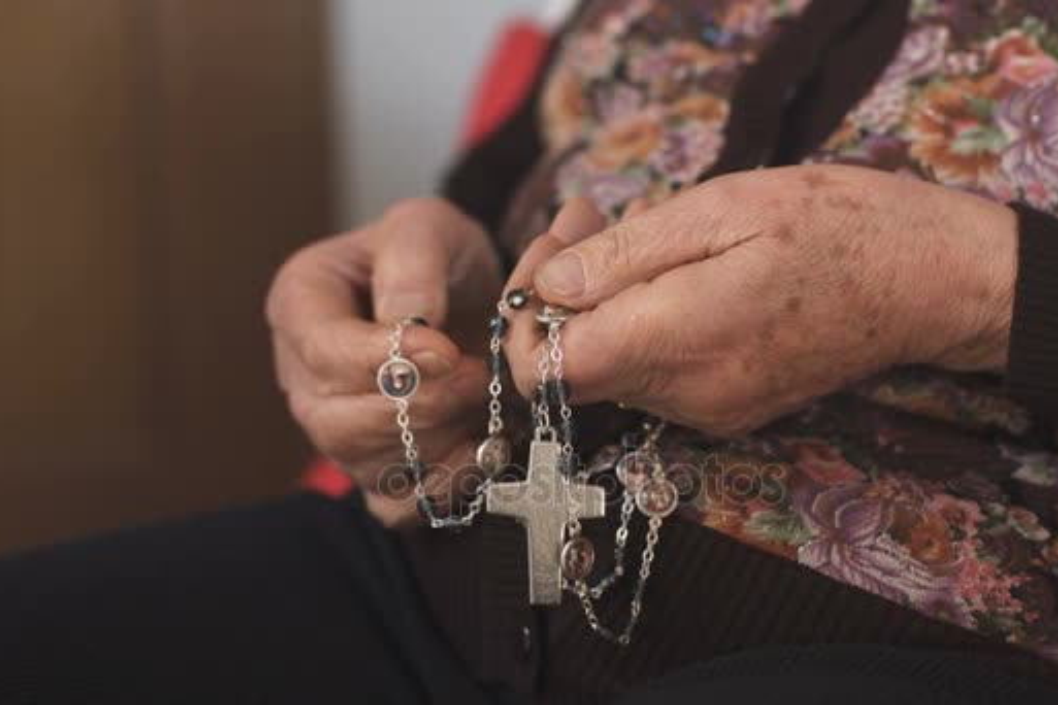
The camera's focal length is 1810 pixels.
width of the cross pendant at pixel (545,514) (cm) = 3.3
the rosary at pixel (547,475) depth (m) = 0.515
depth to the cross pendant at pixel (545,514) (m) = 0.519
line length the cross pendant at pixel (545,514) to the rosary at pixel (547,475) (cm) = 1.2
